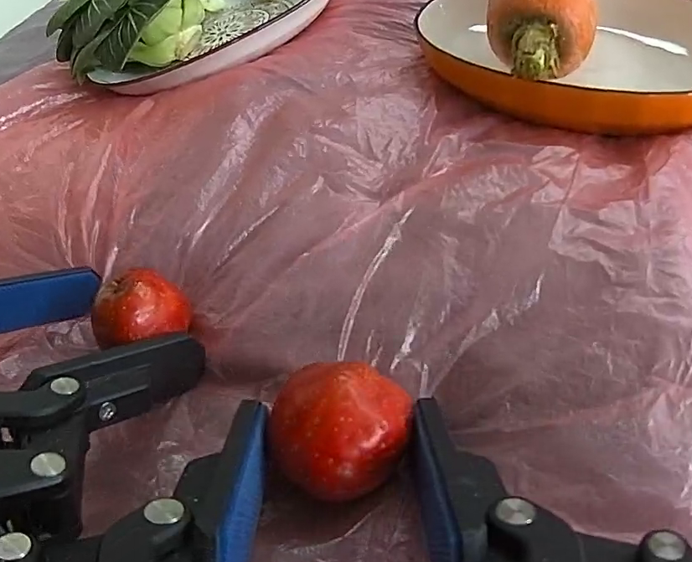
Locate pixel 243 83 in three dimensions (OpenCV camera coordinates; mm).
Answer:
(-50, -97, 236)

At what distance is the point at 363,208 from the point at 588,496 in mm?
108

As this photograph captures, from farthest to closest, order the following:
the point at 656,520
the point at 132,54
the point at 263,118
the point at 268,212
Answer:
the point at 132,54 > the point at 263,118 > the point at 268,212 > the point at 656,520

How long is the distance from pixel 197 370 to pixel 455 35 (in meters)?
0.185

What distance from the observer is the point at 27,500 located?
0.072 metres

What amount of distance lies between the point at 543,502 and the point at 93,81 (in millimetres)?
313

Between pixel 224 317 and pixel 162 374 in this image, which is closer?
pixel 162 374

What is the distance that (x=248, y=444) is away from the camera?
99 mm

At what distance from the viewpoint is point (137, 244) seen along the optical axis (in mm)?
173

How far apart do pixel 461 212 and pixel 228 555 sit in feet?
0.375

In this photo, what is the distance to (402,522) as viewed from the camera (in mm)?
101

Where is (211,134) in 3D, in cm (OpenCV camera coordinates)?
(-5.7, -6.2, 20.9)

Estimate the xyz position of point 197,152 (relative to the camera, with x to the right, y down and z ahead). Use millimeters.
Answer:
(-61, -53, 203)

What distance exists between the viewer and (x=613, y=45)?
0.201m

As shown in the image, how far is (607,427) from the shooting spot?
97 millimetres

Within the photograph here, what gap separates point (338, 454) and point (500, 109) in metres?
0.147

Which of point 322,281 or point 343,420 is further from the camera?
point 322,281

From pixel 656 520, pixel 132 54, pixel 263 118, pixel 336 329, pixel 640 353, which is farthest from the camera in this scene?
pixel 132 54

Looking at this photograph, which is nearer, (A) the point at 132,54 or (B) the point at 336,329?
(B) the point at 336,329

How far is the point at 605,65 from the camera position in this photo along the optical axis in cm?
18.8

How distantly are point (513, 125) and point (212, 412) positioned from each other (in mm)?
144

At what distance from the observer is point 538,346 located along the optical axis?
115 millimetres

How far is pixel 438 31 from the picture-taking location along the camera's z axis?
22.2 cm
